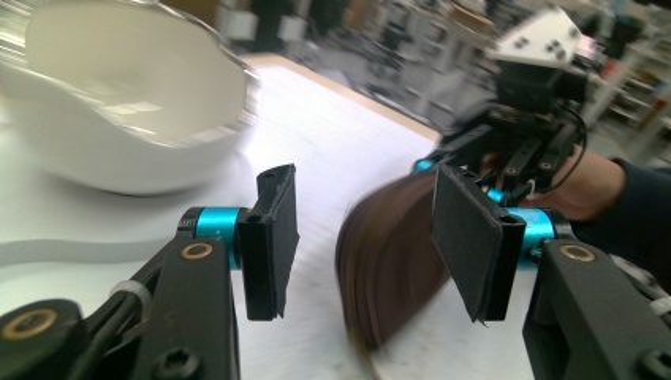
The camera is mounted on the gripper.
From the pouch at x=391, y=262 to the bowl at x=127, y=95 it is 8.7 inches.
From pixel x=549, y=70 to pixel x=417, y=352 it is 8.0 inches.
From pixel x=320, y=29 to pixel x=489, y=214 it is 152.7 inches.
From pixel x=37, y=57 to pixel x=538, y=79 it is 11.9 inches.
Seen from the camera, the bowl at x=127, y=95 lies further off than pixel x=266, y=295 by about 6.5 inches.
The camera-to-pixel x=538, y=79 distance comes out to 9.2 inches.
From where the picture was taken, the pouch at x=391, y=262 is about 7.3 inches away.
